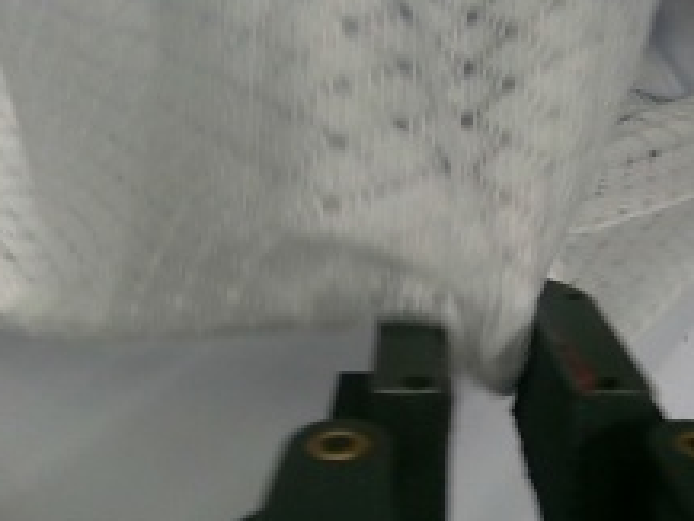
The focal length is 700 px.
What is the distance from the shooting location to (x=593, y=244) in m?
0.163

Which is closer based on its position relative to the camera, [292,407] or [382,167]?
[382,167]

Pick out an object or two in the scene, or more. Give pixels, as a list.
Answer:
- garment (295, 113)

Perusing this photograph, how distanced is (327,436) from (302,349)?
98 millimetres

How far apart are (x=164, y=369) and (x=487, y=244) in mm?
100

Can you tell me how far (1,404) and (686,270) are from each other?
0.166m

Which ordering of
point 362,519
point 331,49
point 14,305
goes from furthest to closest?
point 14,305, point 331,49, point 362,519

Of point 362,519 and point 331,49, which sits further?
point 331,49

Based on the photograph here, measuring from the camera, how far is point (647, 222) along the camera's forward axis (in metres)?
0.166

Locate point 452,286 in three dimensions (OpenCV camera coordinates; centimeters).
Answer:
(1.4, 0.4, 9.3)

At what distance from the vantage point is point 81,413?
16.3cm

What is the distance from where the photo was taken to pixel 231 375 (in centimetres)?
16.5

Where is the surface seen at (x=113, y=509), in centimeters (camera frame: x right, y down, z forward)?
(-5.2, 5.6, 15.7)

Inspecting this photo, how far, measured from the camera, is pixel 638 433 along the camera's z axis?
0.068 m

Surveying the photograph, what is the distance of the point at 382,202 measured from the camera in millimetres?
93

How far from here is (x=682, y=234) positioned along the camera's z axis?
0.550ft

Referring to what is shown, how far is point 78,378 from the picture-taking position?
6.50 inches
